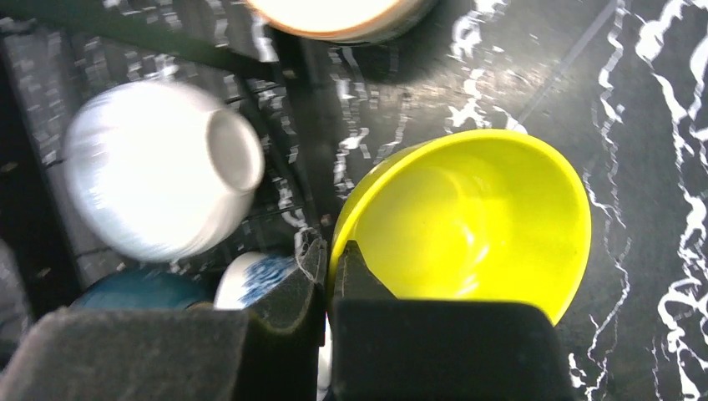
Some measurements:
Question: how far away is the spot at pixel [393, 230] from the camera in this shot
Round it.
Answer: Around 17 cm.

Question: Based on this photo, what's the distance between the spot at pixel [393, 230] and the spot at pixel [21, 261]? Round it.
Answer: Around 33 cm.

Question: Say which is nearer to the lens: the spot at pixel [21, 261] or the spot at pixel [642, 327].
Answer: The spot at pixel [642, 327].

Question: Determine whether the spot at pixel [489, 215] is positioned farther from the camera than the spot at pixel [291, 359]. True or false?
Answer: True.

